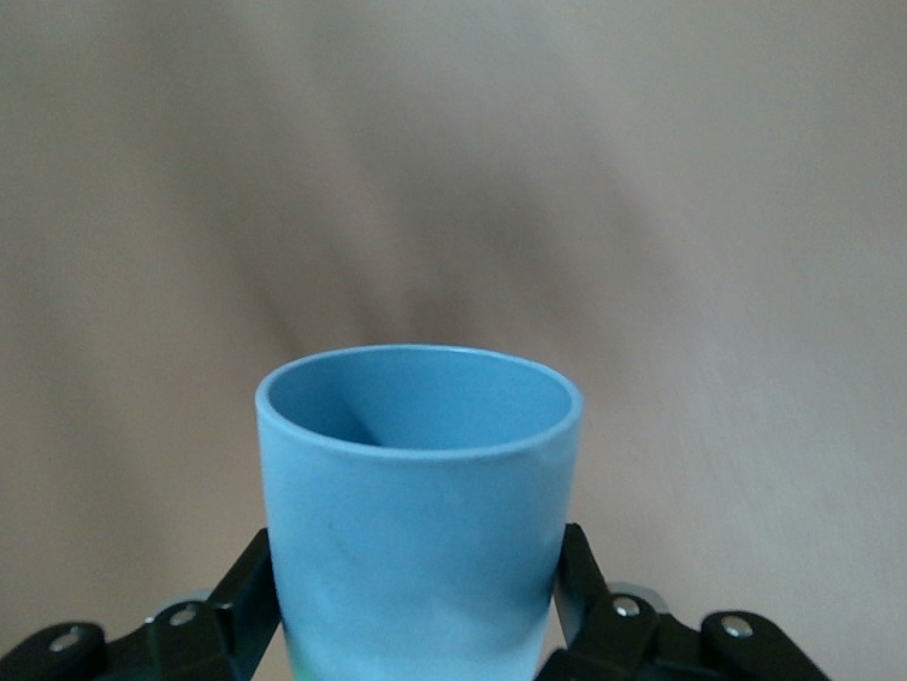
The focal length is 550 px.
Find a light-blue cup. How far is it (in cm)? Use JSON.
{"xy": [417, 461], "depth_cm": 9.9}
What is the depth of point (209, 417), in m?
0.37
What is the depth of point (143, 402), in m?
0.38
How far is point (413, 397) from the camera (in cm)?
16.4
